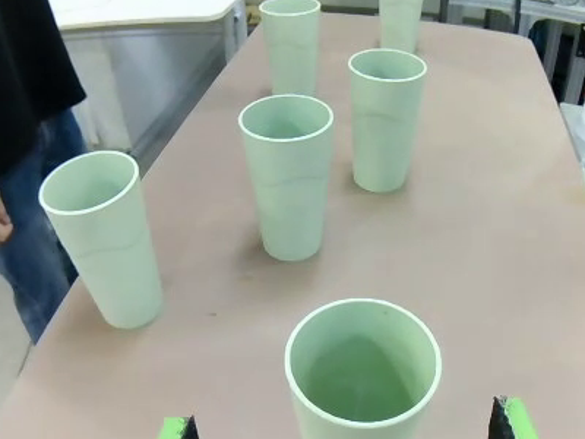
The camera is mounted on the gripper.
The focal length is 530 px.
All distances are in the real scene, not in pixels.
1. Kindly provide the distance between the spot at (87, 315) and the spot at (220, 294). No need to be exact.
Just about 14 cm.
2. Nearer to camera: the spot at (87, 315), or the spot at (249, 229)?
The spot at (87, 315) is in front.
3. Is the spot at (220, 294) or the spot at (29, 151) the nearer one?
The spot at (220, 294), it seems.
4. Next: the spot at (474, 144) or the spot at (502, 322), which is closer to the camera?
The spot at (502, 322).
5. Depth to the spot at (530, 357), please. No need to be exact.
I'd say 46 cm.
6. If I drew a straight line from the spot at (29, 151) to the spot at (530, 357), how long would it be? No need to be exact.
It comes to 80 cm.
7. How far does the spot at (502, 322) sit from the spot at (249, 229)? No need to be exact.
Around 30 cm, point to point.
